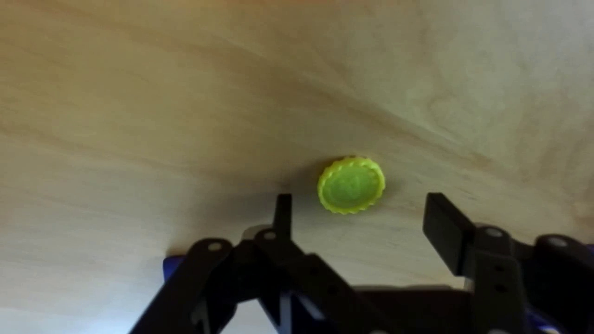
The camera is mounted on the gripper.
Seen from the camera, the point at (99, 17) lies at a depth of 11.0 centimeters.
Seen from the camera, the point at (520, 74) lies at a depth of 13.9 centimeters.
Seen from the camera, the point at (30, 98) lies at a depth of 12.3 centimeters.
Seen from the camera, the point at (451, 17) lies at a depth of 12.2 centimeters.
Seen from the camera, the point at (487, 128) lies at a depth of 15.4 centimeters.
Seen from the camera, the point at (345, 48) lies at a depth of 12.5 centimeters.
